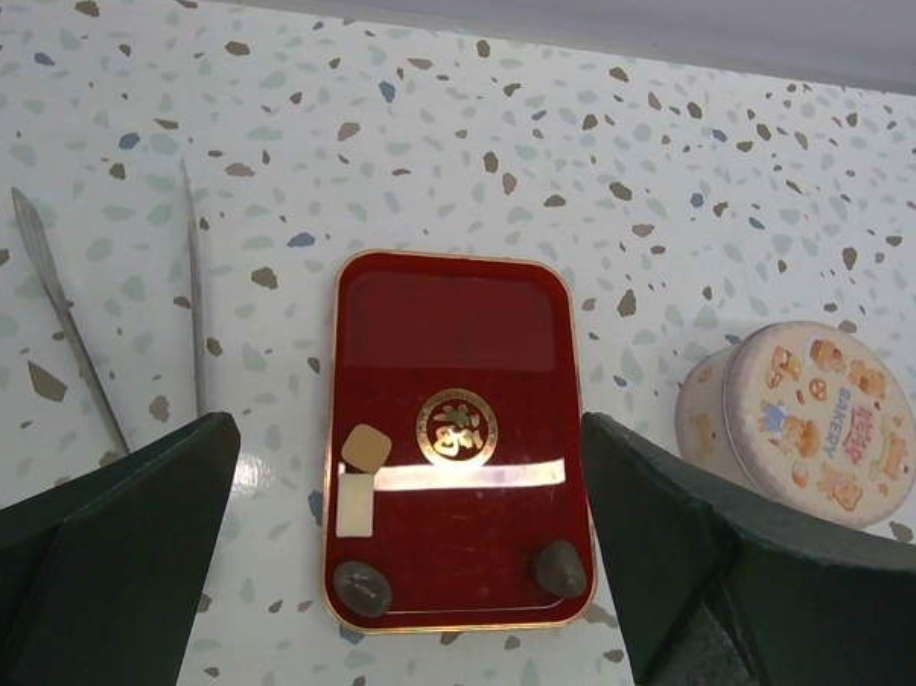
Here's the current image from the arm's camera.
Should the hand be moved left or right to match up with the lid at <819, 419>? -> right
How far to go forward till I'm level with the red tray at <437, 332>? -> 195 mm
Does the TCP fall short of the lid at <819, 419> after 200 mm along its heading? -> nope
